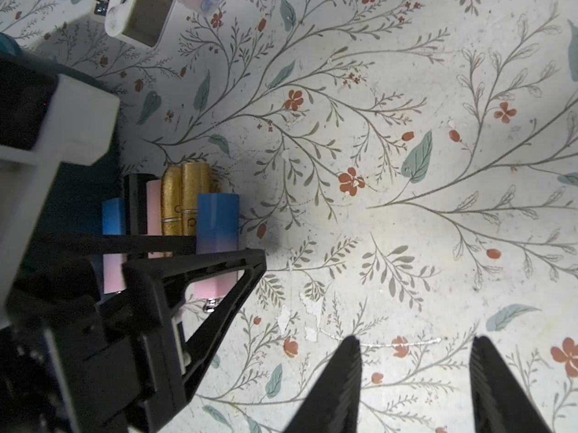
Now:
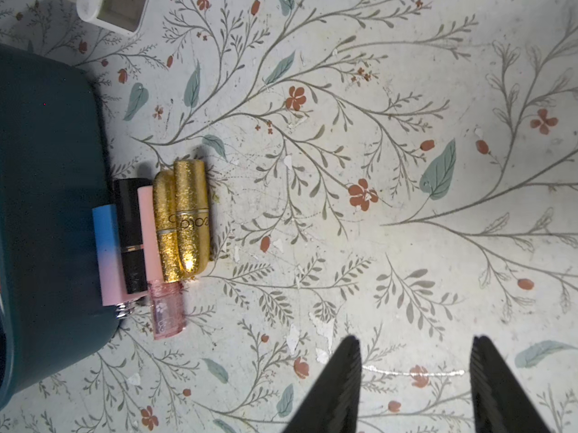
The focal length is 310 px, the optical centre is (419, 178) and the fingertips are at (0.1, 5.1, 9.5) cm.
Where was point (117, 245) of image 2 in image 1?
[123, 234]
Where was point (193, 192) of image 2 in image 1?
[197, 186]
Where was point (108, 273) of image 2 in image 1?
[112, 261]
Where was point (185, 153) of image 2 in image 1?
[191, 151]
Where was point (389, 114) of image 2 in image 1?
[375, 111]
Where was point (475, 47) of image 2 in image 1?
[447, 53]
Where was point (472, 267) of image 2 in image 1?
[446, 241]
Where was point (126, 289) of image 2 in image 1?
[128, 276]
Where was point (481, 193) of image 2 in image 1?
[454, 175]
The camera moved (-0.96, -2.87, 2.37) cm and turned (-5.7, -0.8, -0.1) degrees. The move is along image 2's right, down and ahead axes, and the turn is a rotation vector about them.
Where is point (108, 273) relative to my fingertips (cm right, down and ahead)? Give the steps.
In image 1: (112, 261)
Lens distortion: small
Corrected for the turn = (112, 261) rotated by (5.7, 0.8, 0.1) degrees = (127, 227)
Disparity in y = 227 - 273 = -46 px
Pixels from centre = 227 - 178 = 49 px
Depth = (focal length × move down - pixels from centre × move ahead) / disparity = (310 × (-2.87) - 49 × 2.37) / (-46) = (-889.7 - 116.13) / (-46) = -1005.83 / (-46) = 21.9 cm
Right of the camera ≈ -22.0 cm
Down from the camera ≈ 6.3 cm
Offset = (right, down, depth) - fingertips = (-22.0, 6.3, 21.9) - (0.1, 5.1, 9.5) = (-22.1, 1.2, 12.4) cm
Is that point where the fingertips would close? no
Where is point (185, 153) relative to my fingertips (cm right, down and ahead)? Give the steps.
In image 1: (191, 151)
Lens distortion: small
Corrected for the turn = (191, 151) rotated by (5.7, 0.8, 0.1) degrees = (195, 120)
Disparity in y = 120 - 153 = -33 px
Pixels from centre = 120 - 178 = -58 px
Depth = (focal length × move down - pixels from centre × move ahead) / disparity = (310 × (-2.87) - (-58) × 2.37) / (-33) = (-889.7 - (-137.46)) / (-33) = -752.24 / (-33) = 22.8 cm
Right of the camera = (x - centre x) × depth / focal length = (185 - 419) × 22.8 / 310 = -17.2 cm
Down from the camera = (y - centre y) × depth / focal length = (153 - 178) × 22.8 / 310 = -1.8 cm
Offset = (right, down, depth) - fingertips = (-17.2, -1.8, 22.8) - (0.1, 5.1, 9.5) = (-17.3, -6.9, 13.3) cm
Is that point where the fingertips would close? no
